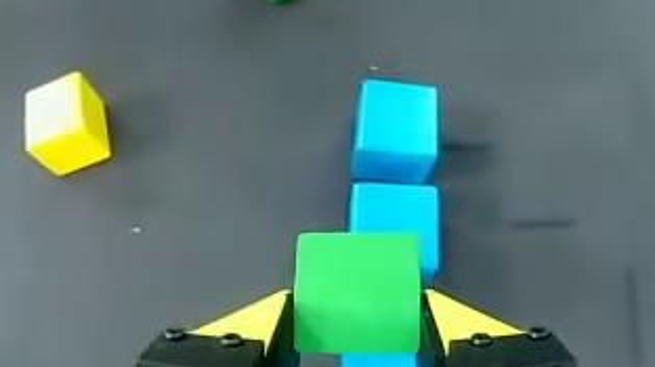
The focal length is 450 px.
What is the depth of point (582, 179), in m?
0.194
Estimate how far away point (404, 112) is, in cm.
16.7
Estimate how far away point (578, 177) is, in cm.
19.4
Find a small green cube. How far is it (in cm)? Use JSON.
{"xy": [355, 290], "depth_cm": 9.7}
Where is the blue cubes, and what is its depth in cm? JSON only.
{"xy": [393, 128], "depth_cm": 16.3}
